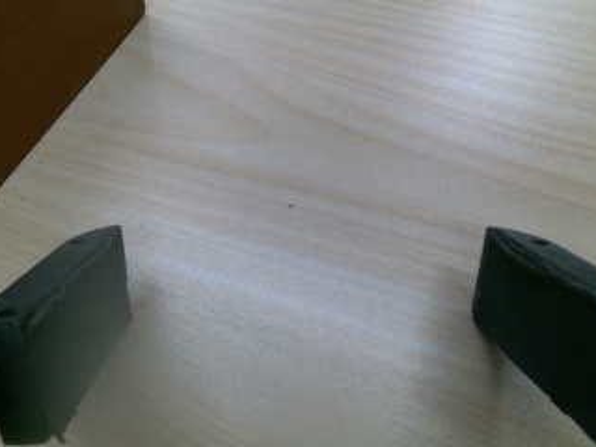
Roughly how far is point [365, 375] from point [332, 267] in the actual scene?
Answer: 28 millimeters
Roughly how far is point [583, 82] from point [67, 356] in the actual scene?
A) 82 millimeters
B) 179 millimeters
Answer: B
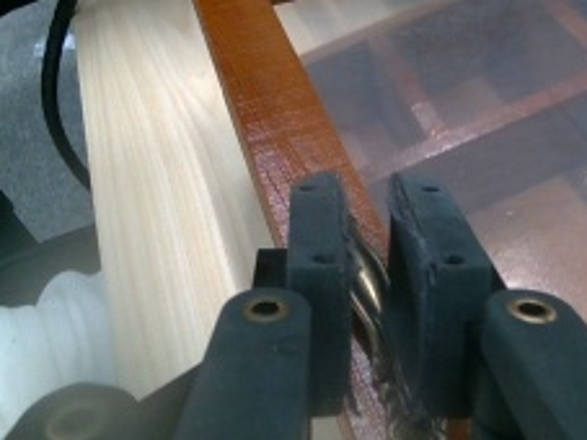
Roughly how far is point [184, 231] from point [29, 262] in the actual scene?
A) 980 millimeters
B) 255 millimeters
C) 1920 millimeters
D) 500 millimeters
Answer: B
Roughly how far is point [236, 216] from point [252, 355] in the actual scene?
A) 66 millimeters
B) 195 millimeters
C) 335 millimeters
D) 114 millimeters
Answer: B
